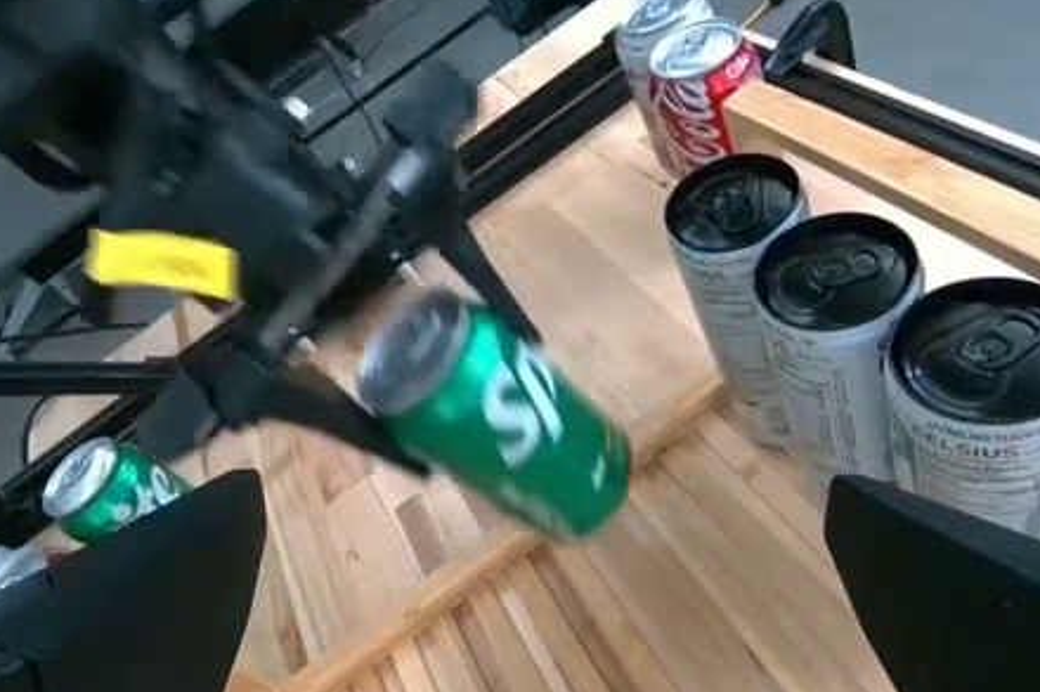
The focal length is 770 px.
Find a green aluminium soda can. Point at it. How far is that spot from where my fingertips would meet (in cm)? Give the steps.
Where the fingertips would meet: at (566, 498), depth ~ 10.9 cm
Green aluminium soda can: at (469, 395), depth ~ 27.9 cm
Forward = object depth - fingertip depth = 27.9 - 10.9 = 17.0 cm
Right of the fingertips ~ -1.9 cm
Down from the fingertips ~ -0.9 cm
Total distance = sqrt(forward**2 + right**2 + down**2) = sqrt(17.0**2 + (-1.9)**2 + (-0.9)**2) = 17.1 cm
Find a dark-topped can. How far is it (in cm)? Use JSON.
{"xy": [993, 367], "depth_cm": 22.1}
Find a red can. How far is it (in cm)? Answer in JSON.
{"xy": [705, 62], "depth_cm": 43.9}
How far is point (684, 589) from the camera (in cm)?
38.8
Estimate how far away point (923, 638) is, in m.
0.09
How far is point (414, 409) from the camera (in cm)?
28.2
